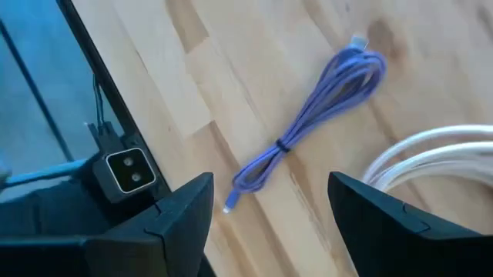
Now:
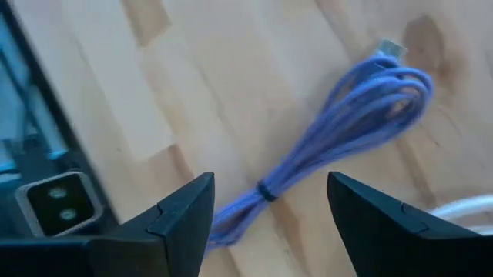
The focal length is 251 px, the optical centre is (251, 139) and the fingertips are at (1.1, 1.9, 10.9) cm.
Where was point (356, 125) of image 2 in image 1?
[341, 91]
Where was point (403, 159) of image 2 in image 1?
[375, 114]
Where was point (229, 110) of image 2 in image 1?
[253, 92]
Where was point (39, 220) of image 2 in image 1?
[118, 180]
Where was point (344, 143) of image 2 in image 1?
[334, 104]
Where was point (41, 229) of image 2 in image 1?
[120, 186]
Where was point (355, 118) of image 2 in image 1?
[340, 86]
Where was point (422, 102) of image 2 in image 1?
[381, 74]
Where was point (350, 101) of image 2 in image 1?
[335, 76]
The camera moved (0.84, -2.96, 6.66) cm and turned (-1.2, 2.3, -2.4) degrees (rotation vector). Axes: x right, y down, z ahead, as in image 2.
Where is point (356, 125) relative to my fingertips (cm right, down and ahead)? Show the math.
In image 1: (341, 91)
Lens distortion: small
Without the rotation = (341, 91) rotated by (1.2, -2.3, 2.4) degrees = (332, 90)
Parallax in y = 90 - 125 = -35 px
Pixels from centre = 90 - 139 = -49 px
Depth = (focal length * move down - pixels from centre * move ahead) / parallax = (251 * (-2.96) - (-49) * 6.66) / (-35) = (-742.96 - (-326.34)) / (-35) = -416.62 / (-35) = 11.9 cm
Right of the camera = (x - centre x) * depth / focal length = (356 - 251) * 11.9 / 251 = 5.0 cm
Down from the camera = (y - centre y) * depth / focal length = (125 - 139) * 11.9 / 251 = -0.7 cm
Offset = (right, down, depth) - fingertips = (5.0, -0.7, 11.9) - (1.1, 1.9, 10.9) = (3.9, -2.6, 1.0) cm
Between the fingers? no
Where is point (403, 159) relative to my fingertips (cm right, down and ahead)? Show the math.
In image 1: (375, 114)
Lens distortion: small
Without the rotation = (375, 114) rotated by (1.2, -2.3, 2.4) degrees = (364, 114)
Parallax in y = 114 - 159 = -45 px
Pixels from centre = 114 - 139 = -25 px
Depth = (focal length * move down - pixels from centre * move ahead) / parallax = (251 * (-2.96) - (-25) * 6.66) / (-45) = (-742.96 - (-166.5)) / (-45) = -576.46 / (-45) = 12.8 cm
Right of the camera = (x - centre x) * depth / focal length = (403 - 251) * 12.8 / 251 = 7.8 cm
Down from the camera = (y - centre y) * depth / focal length = (159 - 139) * 12.8 / 251 = 1.0 cm
Offset = (right, down, depth) - fingertips = (7.8, 1.0, 12.8) - (1.1, 1.9, 10.9) = (6.7, -0.9, 1.9) cm
Between the fingers? no
